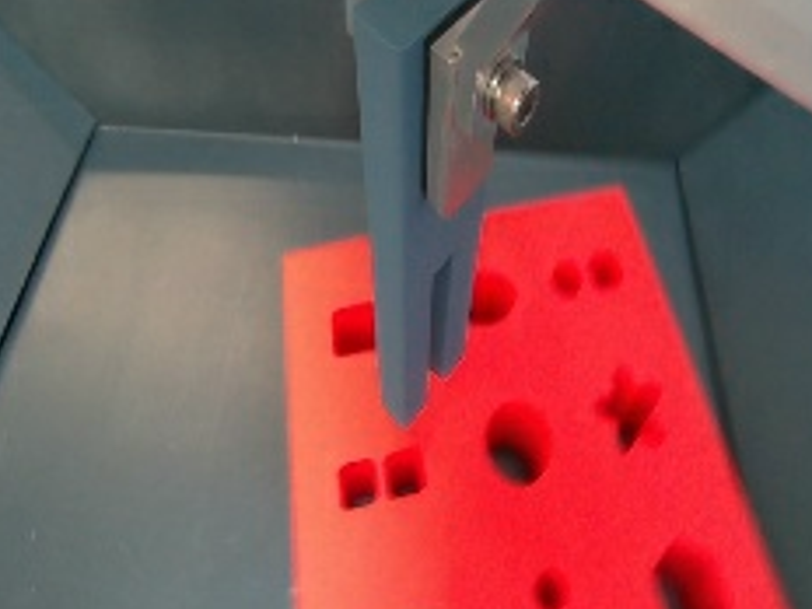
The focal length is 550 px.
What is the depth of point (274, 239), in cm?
41.7
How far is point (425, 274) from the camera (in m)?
0.178
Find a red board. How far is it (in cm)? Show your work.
Position in the image: (565, 516)
Opposite edges: (290, 460), (724, 445)
Apparent span = √((724 - 290)² + (460 - 445)²) = 434 px
Real span ≈ 23.3 cm
Depth = focal length · real span / apparent span = 550 · 23.3 / 434 = 29.5 cm
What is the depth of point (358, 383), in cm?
31.2
